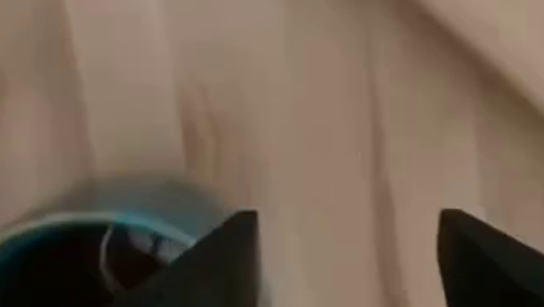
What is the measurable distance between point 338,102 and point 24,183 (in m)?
0.15

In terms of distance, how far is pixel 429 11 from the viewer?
0.820 feet

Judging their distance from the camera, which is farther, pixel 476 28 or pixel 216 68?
pixel 216 68

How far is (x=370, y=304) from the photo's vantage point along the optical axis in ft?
0.94

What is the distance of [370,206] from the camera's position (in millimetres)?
274

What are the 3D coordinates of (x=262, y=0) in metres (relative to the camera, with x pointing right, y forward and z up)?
(-0.004, 0.251, 0.069)

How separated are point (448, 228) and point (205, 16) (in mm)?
180

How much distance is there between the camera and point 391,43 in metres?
0.25

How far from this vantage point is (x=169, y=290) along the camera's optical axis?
0.240 feet

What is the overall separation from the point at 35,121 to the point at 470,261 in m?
0.22

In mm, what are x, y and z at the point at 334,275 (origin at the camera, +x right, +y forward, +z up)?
(32, 282, -61)

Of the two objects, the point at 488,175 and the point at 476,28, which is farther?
the point at 488,175

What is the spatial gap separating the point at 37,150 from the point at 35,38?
2.00 inches

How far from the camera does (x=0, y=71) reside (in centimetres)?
25.4

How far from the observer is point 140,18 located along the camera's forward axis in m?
0.25

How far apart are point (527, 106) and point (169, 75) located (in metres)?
0.17

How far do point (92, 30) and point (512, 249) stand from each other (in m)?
0.21

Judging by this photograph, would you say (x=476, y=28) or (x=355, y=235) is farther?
(x=355, y=235)

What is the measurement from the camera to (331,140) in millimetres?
266

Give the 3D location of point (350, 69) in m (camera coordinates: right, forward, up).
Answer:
(0.037, 0.257, 0.039)

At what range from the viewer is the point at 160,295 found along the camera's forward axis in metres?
0.07
